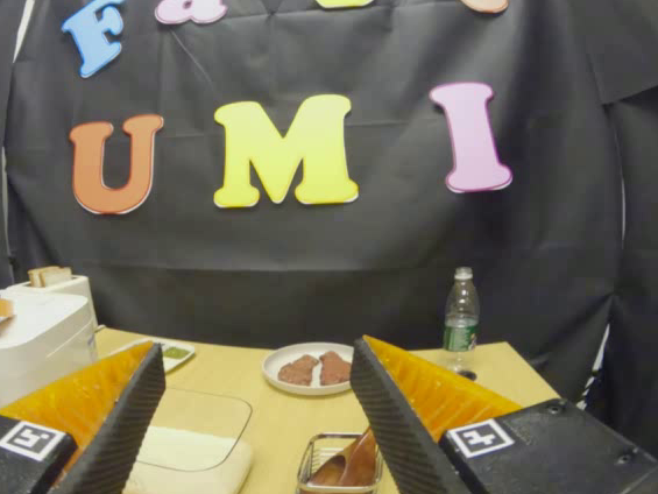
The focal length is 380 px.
(1) Please tell me the depth of pixel 485,220 as seen from the camera.
A: 592 mm
B: 861 mm
Solution: B
(2) How far does pixel 330,202 lie from the point of view of this shot?
A: 3909 mm
B: 1852 mm
C: 877 mm
Solution: C
(3) Which is the more distant of pixel 175,367 and pixel 348,84?
A: pixel 348,84
B: pixel 175,367
Solution: A
(4) Estimate how far from the lens pixel 427,0 is.
A: 3256 mm
B: 1637 mm
C: 823 mm
Solution: C
(5) Distance from pixel 330,202 to pixel 175,367?
A: 2253 mm
B: 542 mm
C: 1105 mm
Solution: B
(6) Find the distance between pixel 302,217 and the camera.
A: 83 mm
B: 401 mm
C: 183 mm
D: 881 mm
Solution: D
